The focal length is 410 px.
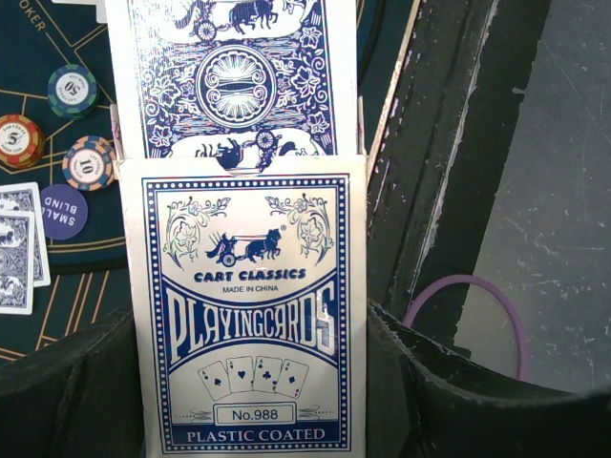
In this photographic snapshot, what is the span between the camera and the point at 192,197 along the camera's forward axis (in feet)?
0.344

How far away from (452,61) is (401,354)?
1.164ft

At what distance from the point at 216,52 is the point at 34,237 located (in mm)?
307

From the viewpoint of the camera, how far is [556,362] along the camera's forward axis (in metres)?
0.380

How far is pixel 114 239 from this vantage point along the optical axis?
340 mm

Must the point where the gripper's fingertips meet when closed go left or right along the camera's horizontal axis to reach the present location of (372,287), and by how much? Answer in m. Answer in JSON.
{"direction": "right", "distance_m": 0.077}

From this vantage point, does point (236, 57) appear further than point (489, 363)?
No

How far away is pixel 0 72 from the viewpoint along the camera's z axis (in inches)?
13.02

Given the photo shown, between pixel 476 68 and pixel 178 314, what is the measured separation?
0.367 metres

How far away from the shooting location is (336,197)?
11.0 centimetres

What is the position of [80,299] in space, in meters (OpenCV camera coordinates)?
(-0.194, 0.060, 0.338)

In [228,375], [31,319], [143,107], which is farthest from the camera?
[31,319]

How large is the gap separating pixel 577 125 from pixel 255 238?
392mm

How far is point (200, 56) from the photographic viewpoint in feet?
0.349

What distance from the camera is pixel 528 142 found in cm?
38.1

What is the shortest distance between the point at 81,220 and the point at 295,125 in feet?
0.957

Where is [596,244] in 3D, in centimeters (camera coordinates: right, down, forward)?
(26.2, 1.4, 38.6)

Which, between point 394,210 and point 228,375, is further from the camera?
point 394,210

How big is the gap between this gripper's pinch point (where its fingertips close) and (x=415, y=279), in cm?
25.0

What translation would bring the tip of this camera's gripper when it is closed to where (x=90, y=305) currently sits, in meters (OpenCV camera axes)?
(-0.167, 0.041, 0.192)

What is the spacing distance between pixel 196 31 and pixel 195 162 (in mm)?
35

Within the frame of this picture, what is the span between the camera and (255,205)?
107mm

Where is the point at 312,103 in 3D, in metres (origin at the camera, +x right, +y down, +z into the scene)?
(0.002, -0.034, 0.110)

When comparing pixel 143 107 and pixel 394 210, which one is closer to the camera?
pixel 143 107

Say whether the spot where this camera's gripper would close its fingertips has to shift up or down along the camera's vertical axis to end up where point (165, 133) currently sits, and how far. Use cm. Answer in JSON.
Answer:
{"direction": "up", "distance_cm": 5.1}

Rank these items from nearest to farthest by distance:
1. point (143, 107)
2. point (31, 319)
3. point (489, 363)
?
point (143, 107), point (31, 319), point (489, 363)

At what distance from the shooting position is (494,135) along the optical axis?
1.235 feet
